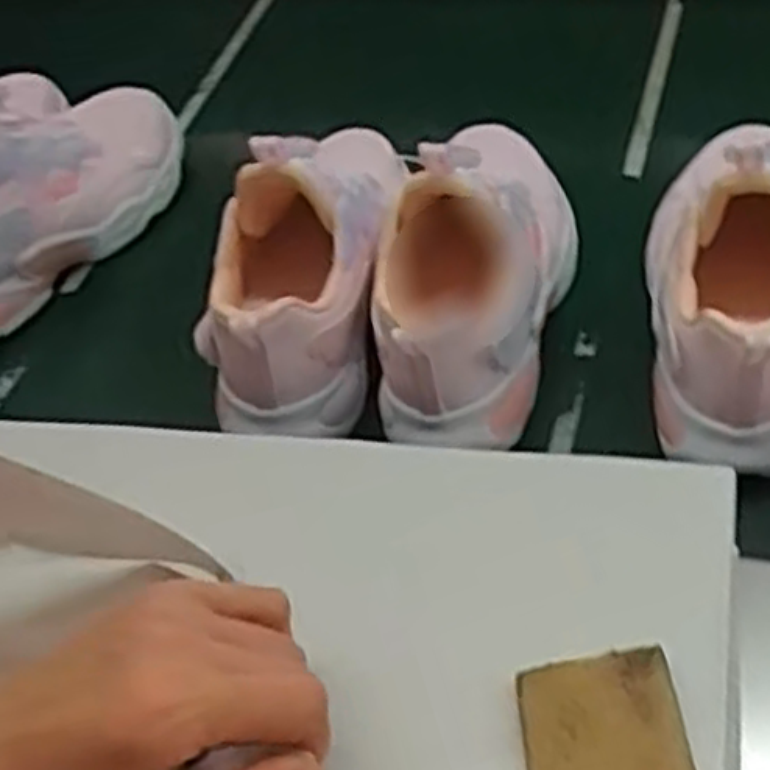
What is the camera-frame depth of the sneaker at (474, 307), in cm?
55.8
